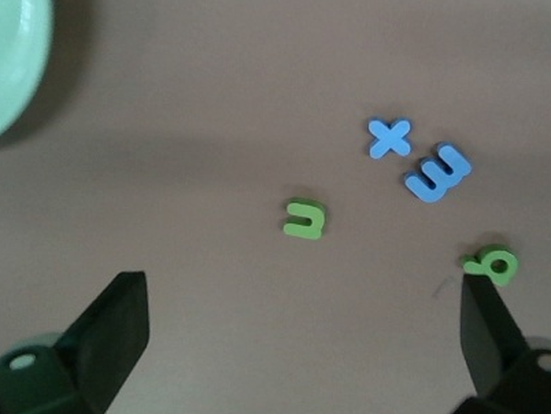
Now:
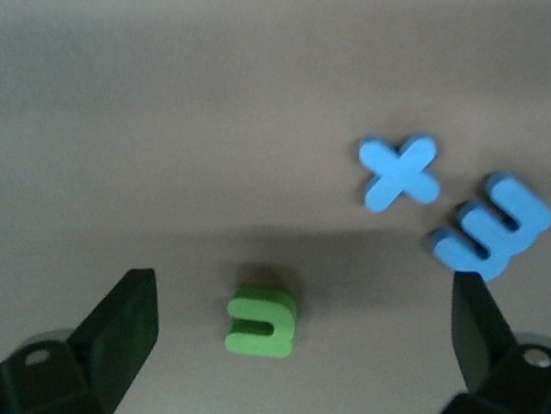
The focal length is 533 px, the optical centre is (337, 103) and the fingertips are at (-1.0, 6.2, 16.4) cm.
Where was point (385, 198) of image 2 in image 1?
[381, 151]
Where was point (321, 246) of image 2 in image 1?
[342, 176]
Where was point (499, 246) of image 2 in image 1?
[441, 182]
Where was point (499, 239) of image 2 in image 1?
[441, 178]
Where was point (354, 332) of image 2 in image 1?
[357, 228]
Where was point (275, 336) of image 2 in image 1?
[312, 226]
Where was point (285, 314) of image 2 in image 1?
[319, 214]
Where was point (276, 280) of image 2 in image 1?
[314, 194]
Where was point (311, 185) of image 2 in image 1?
[340, 142]
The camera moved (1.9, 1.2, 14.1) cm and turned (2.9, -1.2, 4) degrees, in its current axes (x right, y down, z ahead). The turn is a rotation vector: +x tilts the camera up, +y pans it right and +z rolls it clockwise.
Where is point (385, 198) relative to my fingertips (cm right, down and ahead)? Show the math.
Match in image 1: (381, 151)
Lens distortion: small
Without the rotation = (381, 151) rotated by (-2.9, 1.2, -4) degrees = (397, 175)
Disparity in y = 175 - 198 = -23 px
Pixels from centre = 175 - 103 = 72 px
Depth = (focal length * move down - pixels from centre * move ahead) / disparity = (533 * 1.2 - 72 * 14.1) / (-23) = (639.6 - 1015.2) / (-23) = -375.6 / (-23) = 16.3 cm
Right of the camera = (x - centre x) * depth / focal length = (385 - 337) * 16.3 / 533 = 1.5 cm
Down from the camera = (y - centre y) * depth / focal length = (198 - 103) * 16.3 / 533 = 2.9 cm
From the fingertips = (right, down, depth) - fingertips = (1.5, 2.9, 16.3) - (-1.0, 6.2, 16.4) = (2.5, -3.3, -0.1) cm
Would the fingertips close on that exact spot? no
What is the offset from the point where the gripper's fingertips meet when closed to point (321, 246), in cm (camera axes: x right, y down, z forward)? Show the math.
Match in image 1: (342, 176)
Lens distortion: small
Without the rotation = (342, 176) rotated by (-2.9, 1.2, -4) degrees = (359, 203)
Disparity in y = 203 - 246 = -43 px
Pixels from centre = 203 - 103 = 100 px
Depth = (focal length * move down - pixels from centre * move ahead) / disparity = (533 * 1.2 - 100 * 14.1) / (-43) = (639.6 - 1410) / (-43) = -770.4 / (-43) = 17.9 cm
Right of the camera = (x - centre x) * depth / focal length = (321 - 337) * 17.9 / 533 = -0.5 cm
Down from the camera = (y - centre y) * depth / focal length = (246 - 103) * 17.9 / 533 = 4.8 cm
From the fingertips = (right, down, depth) - fingertips = (-0.5, 4.8, 17.9) - (-1.0, 6.2, 16.4) = (0.5, -1.4, 1.5) cm
Would the fingertips close on that exact spot? no
